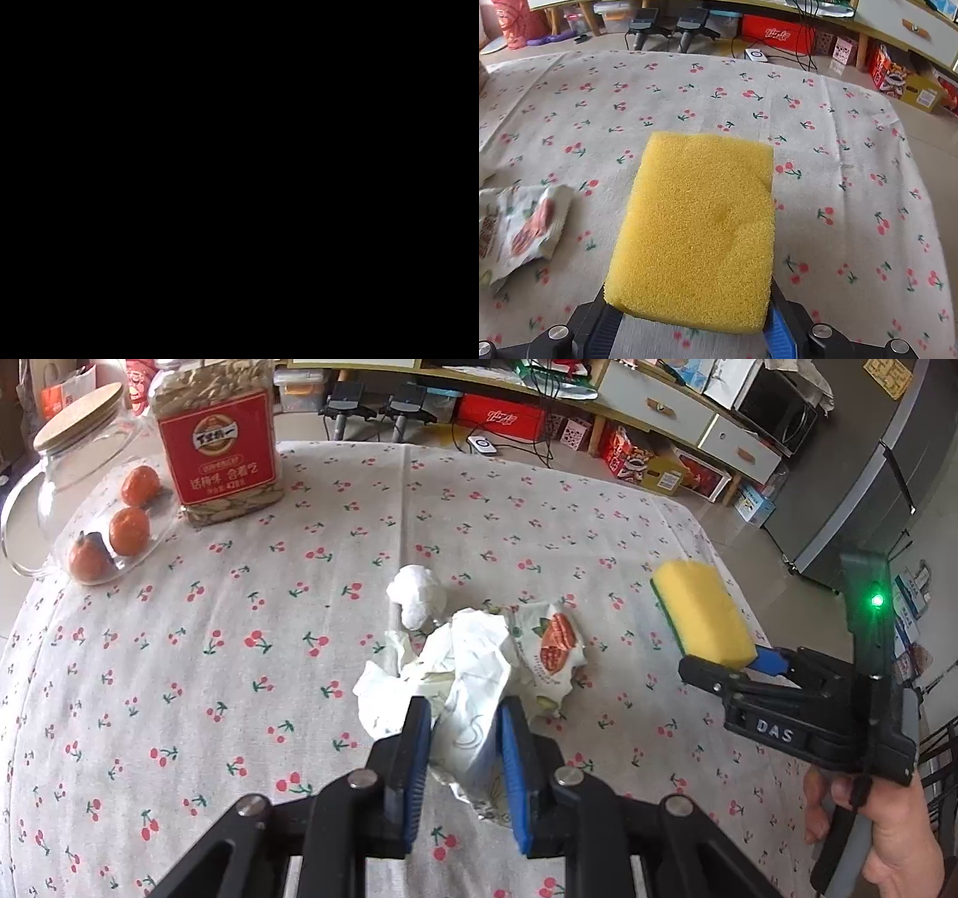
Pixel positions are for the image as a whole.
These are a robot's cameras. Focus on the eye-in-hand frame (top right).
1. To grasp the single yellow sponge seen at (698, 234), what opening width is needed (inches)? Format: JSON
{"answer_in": 2.3}
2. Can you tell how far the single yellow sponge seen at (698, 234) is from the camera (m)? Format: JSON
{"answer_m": 0.100}
